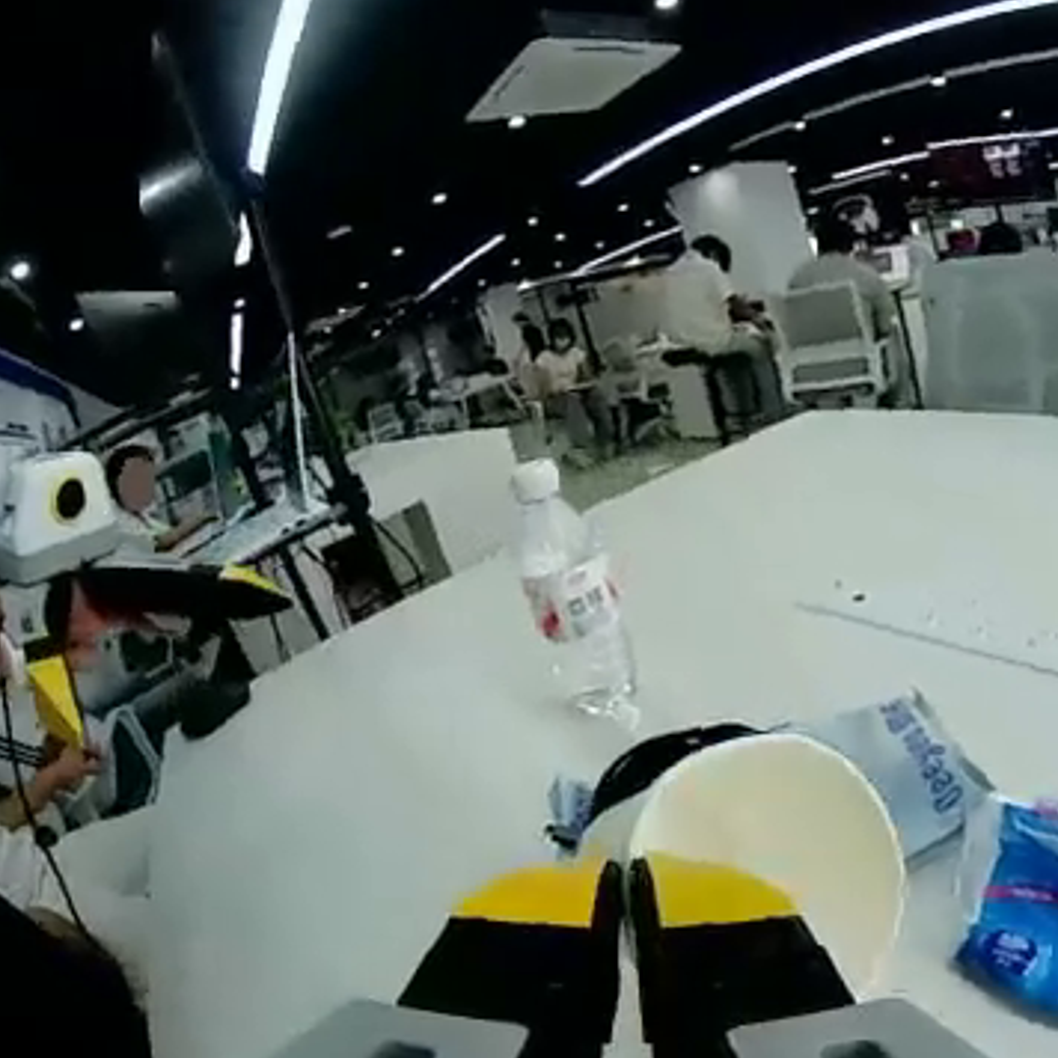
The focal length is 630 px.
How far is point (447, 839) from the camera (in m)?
0.373
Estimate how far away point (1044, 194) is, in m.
2.357
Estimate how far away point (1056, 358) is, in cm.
84.1
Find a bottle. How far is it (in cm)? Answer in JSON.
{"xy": [563, 557], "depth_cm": 40.8}
